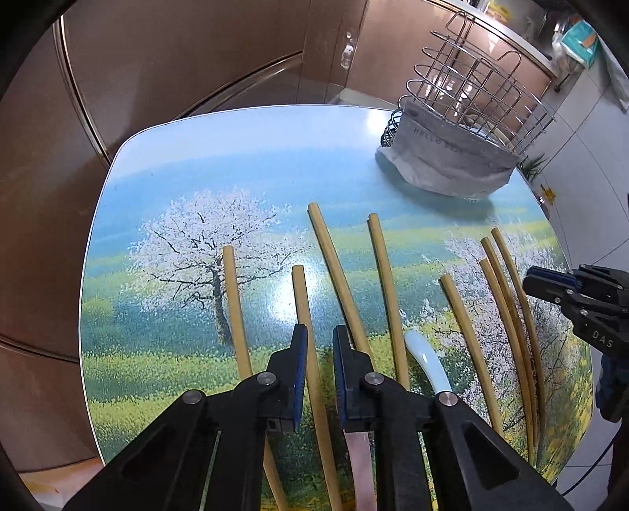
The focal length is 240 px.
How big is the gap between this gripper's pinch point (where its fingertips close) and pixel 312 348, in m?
0.016

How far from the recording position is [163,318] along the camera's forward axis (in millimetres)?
131

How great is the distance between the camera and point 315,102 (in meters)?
0.746

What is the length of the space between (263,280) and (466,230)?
19.0 centimetres

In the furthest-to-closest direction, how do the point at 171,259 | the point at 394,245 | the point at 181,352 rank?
the point at 394,245 > the point at 171,259 > the point at 181,352

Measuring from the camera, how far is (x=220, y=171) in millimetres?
185

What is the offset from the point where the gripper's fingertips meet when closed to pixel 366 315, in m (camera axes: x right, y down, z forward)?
(0.032, -0.004, 0.024)

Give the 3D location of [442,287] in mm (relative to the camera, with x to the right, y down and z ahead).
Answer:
(96, 16, 172)

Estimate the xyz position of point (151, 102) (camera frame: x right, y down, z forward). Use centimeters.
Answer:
(-21.3, -21.1, 19.8)

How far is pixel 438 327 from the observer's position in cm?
15.8

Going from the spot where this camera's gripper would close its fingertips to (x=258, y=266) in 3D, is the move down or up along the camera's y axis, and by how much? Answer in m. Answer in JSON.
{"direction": "up", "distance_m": 0.036}

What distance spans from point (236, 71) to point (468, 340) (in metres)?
0.507

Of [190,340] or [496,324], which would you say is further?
[496,324]

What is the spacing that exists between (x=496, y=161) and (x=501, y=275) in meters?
0.107

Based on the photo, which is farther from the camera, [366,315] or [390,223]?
[390,223]

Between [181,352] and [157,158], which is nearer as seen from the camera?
[181,352]

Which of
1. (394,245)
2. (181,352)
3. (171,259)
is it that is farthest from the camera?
(394,245)

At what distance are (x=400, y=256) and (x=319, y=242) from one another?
62 millimetres

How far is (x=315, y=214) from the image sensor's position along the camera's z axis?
175 millimetres

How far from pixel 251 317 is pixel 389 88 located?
126.0cm

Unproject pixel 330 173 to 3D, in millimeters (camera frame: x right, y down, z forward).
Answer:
(10, -83, 201)

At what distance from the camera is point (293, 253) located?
0.539 feet

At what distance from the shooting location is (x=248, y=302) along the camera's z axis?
0.146 meters

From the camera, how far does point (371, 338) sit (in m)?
0.149

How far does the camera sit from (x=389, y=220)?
0.624 feet

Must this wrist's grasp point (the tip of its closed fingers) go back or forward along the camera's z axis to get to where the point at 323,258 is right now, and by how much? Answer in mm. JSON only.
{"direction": "forward", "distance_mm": 36}

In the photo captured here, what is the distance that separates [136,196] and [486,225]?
0.345 metres
